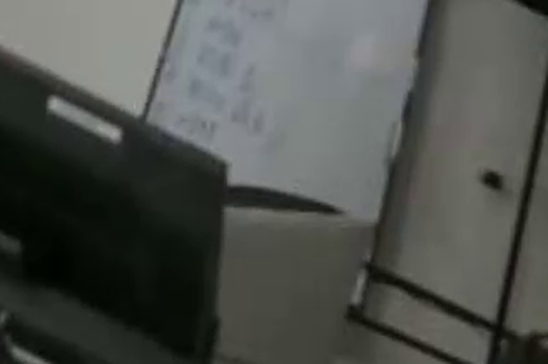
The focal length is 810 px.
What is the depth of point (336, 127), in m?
2.919
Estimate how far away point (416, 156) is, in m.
3.174
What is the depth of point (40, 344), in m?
1.020
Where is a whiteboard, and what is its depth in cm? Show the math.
Location: (294, 37)
Edges: (174, 20), (410, 88)
Size in pixels = √((410 − 174)² + (88 − 20)²) = 246 px
Real size ≈ 88.4 cm
Distance from the camera = focal length × real size ÷ size in pixels = 810 × 88.4 ÷ 246 = 291.1 cm
